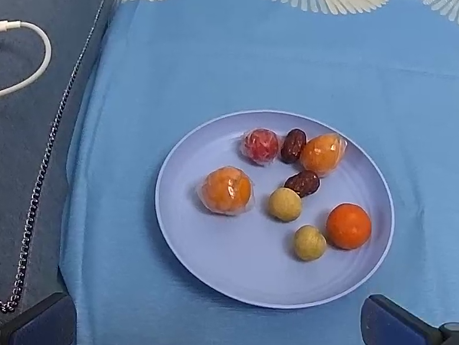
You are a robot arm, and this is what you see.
gripper aperture needed for the small orange fruit @ (347,224) in mm? Number only.
37

Can you tell me which is farther away, the dark date @ (294,142) or the lavender plate?
dark date

